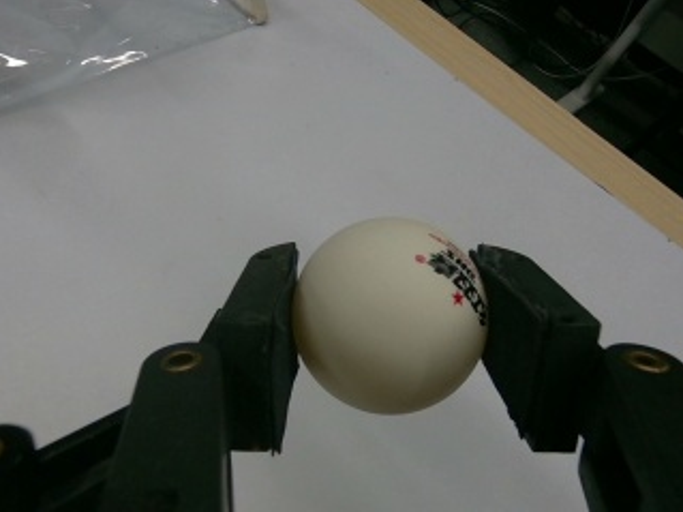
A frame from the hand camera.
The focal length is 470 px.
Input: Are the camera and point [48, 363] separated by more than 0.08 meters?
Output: Yes.
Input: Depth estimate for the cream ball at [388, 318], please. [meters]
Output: 0.080 meters.
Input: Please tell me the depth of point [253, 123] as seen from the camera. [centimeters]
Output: 30.0 centimeters.
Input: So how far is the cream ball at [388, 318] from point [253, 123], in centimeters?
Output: 24.8 centimeters.
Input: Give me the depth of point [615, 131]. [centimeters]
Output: 145.4 centimeters.
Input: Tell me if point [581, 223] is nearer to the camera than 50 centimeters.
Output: Yes.
